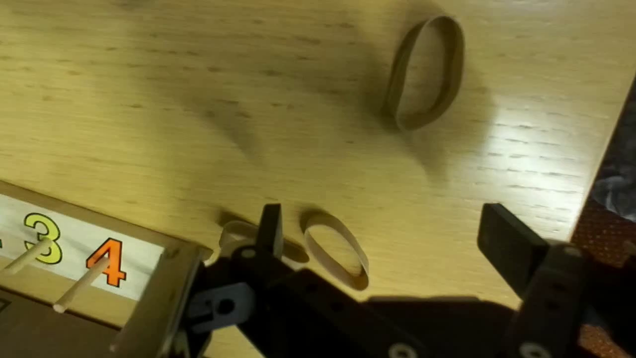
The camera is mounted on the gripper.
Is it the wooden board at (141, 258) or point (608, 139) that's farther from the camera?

wooden board at (141, 258)

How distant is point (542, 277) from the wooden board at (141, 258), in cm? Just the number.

21.3

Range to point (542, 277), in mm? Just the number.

95

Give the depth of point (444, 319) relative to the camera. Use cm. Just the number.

8.8

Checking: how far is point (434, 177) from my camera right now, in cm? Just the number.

19.1

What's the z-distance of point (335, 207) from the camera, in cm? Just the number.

20.6

